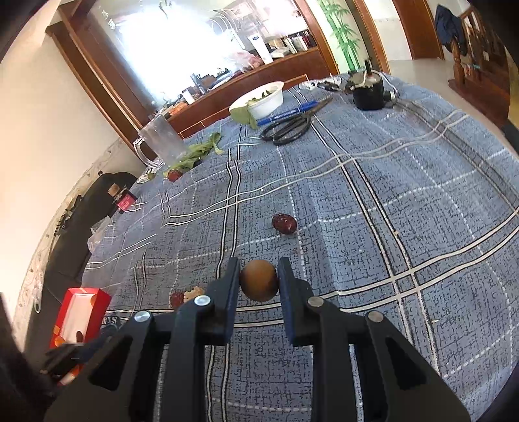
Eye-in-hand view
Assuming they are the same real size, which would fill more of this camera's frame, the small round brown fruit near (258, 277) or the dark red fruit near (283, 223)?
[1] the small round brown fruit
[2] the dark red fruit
1
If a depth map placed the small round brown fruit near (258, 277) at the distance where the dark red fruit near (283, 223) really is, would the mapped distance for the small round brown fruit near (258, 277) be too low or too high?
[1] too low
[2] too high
2
